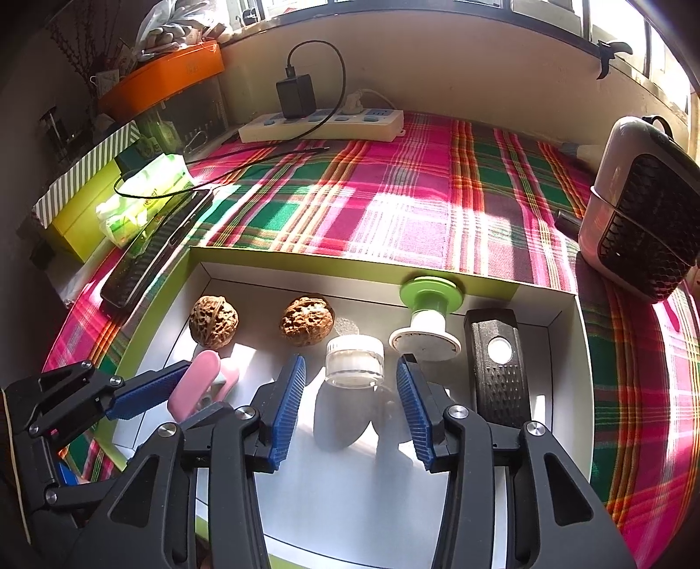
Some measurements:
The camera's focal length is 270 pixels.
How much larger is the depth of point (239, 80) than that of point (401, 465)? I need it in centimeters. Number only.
27.9
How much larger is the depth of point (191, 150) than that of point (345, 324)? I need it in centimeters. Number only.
24.2
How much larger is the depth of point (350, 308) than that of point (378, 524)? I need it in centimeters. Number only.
6.8
